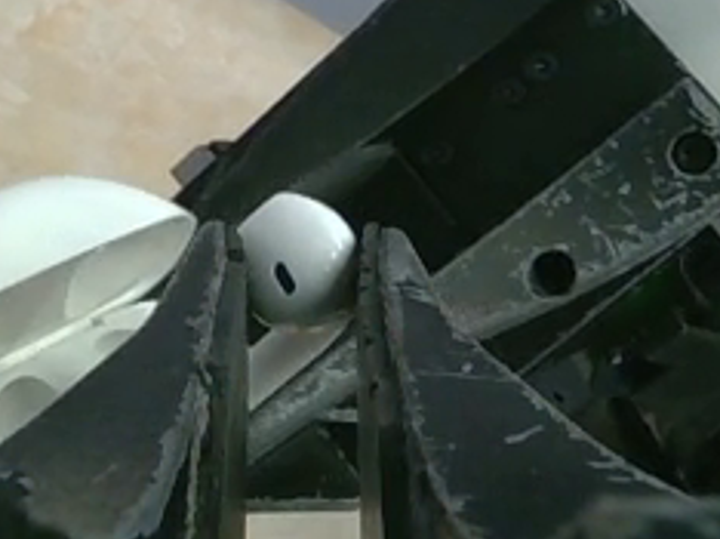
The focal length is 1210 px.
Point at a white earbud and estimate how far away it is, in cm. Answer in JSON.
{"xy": [296, 238], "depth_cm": 14.1}
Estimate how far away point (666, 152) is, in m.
0.204
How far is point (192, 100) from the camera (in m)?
0.629
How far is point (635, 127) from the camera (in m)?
0.205
